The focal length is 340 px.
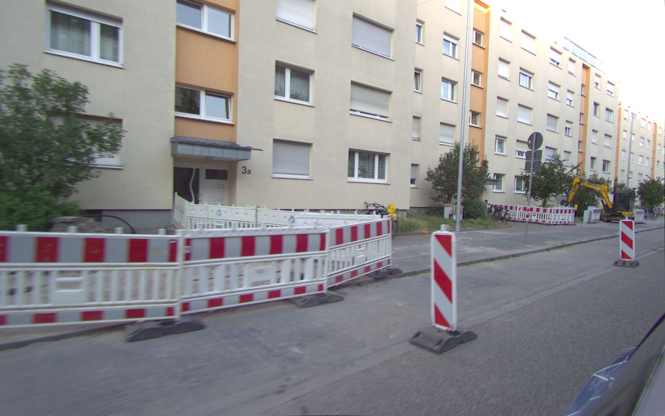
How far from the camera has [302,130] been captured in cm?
1329

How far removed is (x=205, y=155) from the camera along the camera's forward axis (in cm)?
1083

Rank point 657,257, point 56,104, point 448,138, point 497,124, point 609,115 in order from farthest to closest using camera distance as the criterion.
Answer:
1. point 609,115
2. point 497,124
3. point 448,138
4. point 657,257
5. point 56,104

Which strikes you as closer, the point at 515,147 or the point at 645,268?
the point at 645,268

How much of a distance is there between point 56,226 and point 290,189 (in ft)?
25.6

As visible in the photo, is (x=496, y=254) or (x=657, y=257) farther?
(x=657, y=257)

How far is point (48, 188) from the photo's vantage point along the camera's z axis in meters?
7.18

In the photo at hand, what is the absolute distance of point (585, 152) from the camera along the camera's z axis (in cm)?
3507

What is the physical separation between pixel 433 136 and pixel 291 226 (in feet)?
52.3

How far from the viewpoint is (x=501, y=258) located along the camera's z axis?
923 cm

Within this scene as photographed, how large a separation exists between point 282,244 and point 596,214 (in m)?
28.9

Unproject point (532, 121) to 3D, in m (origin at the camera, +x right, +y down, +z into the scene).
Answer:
(16.82, -6.53, 28.31)

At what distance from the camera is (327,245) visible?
16.5 ft

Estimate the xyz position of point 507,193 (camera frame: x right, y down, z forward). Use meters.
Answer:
(13.76, -0.74, 26.41)

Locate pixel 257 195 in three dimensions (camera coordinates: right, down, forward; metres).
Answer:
(-2.53, -0.30, 12.35)

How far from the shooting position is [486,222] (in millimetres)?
17391

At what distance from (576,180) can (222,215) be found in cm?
2950

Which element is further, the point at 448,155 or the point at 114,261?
the point at 448,155

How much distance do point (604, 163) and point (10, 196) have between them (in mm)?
47457

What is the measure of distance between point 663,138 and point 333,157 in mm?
73336

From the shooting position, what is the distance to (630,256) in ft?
30.5

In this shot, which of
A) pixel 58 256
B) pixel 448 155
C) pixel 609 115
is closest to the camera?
pixel 58 256

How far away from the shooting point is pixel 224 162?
39.7 feet
